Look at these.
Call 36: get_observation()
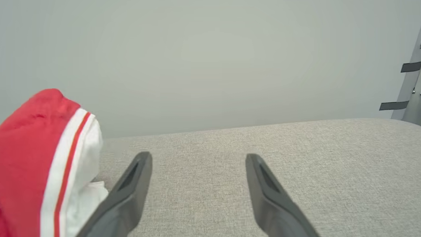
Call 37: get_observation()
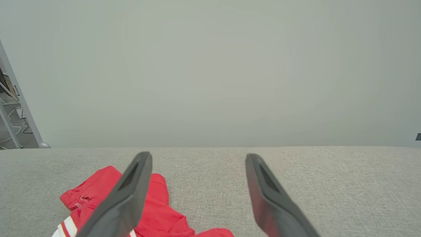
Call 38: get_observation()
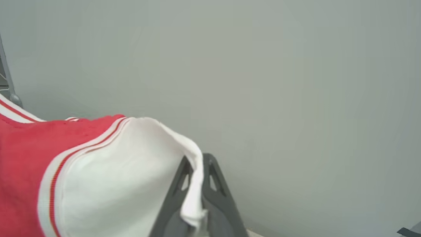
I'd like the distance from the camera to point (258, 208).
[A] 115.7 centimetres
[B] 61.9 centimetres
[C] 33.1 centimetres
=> [B]
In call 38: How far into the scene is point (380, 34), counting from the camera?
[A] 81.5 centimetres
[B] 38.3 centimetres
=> [B]
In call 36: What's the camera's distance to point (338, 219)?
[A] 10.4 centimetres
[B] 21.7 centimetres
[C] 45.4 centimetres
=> [B]
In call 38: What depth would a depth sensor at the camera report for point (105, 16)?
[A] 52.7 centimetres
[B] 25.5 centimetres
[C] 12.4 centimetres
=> [A]
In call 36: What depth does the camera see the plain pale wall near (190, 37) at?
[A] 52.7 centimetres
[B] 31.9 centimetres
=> [A]
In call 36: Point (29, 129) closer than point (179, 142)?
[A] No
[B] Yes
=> [B]
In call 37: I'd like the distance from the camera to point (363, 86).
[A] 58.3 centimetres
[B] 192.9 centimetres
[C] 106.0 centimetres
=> [A]
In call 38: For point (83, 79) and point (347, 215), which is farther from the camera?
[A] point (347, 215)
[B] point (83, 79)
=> [B]
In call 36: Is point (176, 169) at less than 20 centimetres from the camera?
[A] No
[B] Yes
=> [A]
